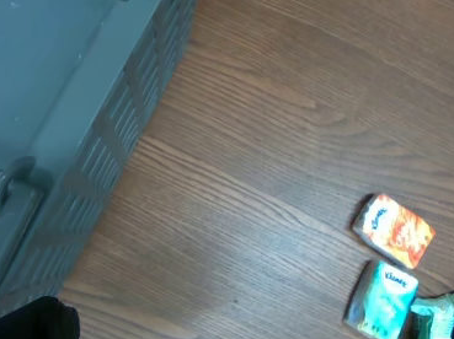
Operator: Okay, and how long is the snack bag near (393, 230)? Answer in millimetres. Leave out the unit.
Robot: 76
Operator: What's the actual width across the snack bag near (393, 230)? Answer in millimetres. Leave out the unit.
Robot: 53
